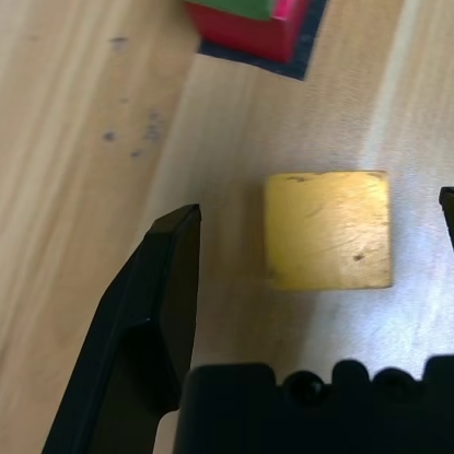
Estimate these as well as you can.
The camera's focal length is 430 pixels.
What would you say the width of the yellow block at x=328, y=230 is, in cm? roughly 4.2 cm
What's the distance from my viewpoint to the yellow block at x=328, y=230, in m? roughly 0.143 m
